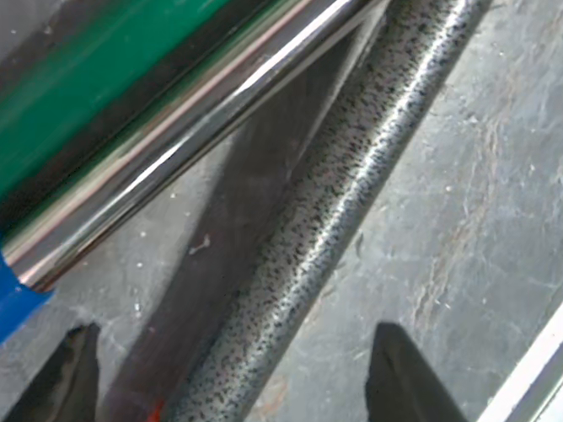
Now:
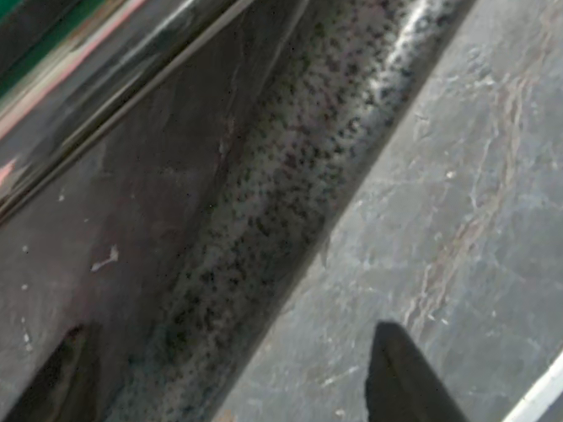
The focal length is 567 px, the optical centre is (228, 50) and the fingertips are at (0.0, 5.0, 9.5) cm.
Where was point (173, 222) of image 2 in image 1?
[250, 217]
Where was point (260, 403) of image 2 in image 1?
[308, 370]
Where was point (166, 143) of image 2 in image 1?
[248, 158]
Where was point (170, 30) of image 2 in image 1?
[255, 85]
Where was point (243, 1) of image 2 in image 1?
[305, 63]
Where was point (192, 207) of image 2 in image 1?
[265, 206]
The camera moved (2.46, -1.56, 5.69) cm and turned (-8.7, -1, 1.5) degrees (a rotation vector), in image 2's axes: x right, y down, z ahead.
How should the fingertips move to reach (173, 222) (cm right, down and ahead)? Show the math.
Match in image 1: (250, 217)
Lens distortion: small
With the camera's turn undone = (250, 217) rotated by (8.7, 1, -1.5) degrees = (262, 126)
Parallax in y = 126 - 222 = -96 px
Pixels from centre = 126 - 50 = 76 px
Depth = (focal length * move down - pixels from centre * move ahead) / parallax = (567 * (-1.56) - 76 * 5.69) / (-96) = (-884.52 - 432.44) / (-96) = -1316.96 / (-96) = 13.7 cm
Right of the camera: about -1.4 cm
Down from the camera: about 3.9 cm
From the fingertips = (right, down, depth) - fingertips = (-1.4, 3.9, 13.7) - (0.0, 5.0, 9.5) = (-1.4, -1.1, 4.2) cm
Between the fingers? no
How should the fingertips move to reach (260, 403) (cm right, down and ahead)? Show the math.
Match in image 1: (308, 370)
Lens distortion: small
With the camera's turn undone = (308, 370) rotated by (8.7, 1, -1.5) degrees = (319, 263)
Parallax in y = 263 - 403 = -140 px
Pixels from centre = 263 - 50 = 213 px
Depth = (focal length * move down - pixels from centre * move ahead) / parallax = (567 * (-1.56) - 213 * 5.69) / (-140) = (-884.52 - 1211.97) / (-140) = -2096.49 / (-140) = 15.0 cm
Right of the camera: about 0.8 cm
Down from the camera: about 8.8 cm
From the fingertips = (right, down, depth) - fingertips = (0.8, 8.8, 15.0) - (0.0, 5.0, 9.5) = (0.8, 3.8, 5.5) cm
Between the fingers? no
